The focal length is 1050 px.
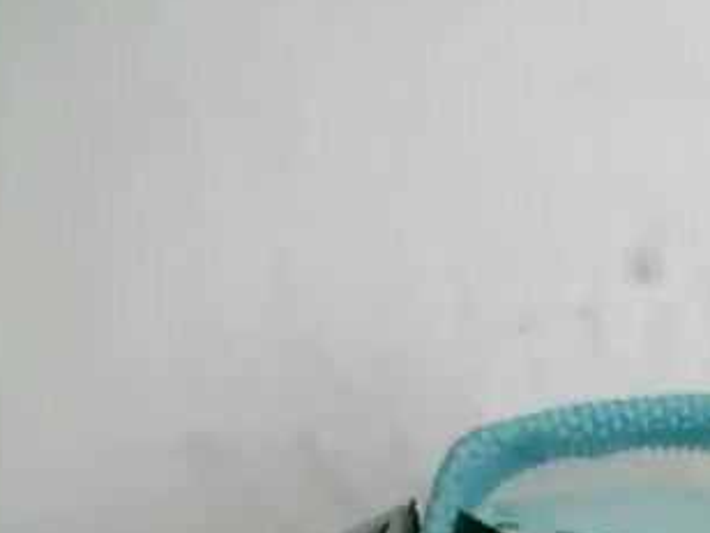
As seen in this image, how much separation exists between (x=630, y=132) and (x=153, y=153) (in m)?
0.169

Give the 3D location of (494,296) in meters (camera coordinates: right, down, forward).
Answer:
(0.045, 0.010, 0.339)

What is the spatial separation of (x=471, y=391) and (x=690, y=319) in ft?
0.239

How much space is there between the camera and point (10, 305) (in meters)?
0.373

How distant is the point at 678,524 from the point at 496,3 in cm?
21.9

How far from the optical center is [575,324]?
0.329 metres

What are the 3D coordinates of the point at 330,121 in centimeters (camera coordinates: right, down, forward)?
(-0.8, -5.1, 37.7)

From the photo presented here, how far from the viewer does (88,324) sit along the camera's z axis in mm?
365

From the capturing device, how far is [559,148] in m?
0.355

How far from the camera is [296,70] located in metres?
0.388

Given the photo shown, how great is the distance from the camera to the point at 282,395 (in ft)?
1.118

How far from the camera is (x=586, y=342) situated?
326mm

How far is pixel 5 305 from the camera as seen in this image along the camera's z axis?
0.374 m

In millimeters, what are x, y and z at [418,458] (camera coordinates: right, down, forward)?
(19, 59, 322)

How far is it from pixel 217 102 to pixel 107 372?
105mm

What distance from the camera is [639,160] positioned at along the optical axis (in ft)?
1.139

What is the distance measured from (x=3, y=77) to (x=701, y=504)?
11.92 inches

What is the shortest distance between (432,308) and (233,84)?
0.116 metres
